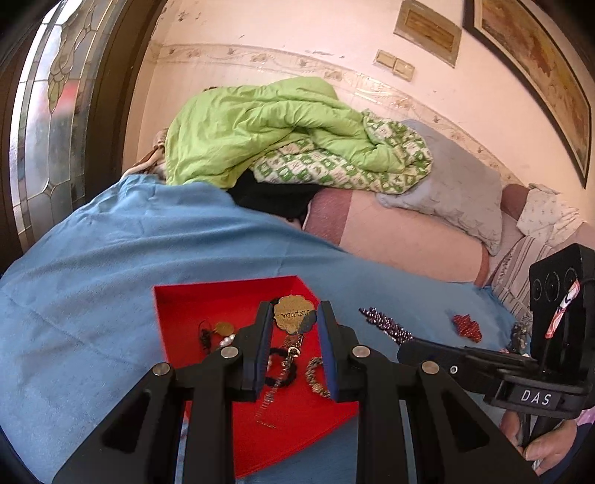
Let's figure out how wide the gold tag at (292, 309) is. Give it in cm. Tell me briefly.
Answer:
Just about 1.7 centimetres.
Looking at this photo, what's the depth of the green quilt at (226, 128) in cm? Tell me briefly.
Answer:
Close to 54.6 centimetres.
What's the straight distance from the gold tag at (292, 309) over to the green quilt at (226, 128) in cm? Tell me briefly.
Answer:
Approximately 59.0 centimetres.
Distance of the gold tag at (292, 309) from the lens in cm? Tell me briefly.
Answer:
12.2 centimetres from the camera.
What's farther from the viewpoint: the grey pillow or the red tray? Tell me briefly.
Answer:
I think the grey pillow.
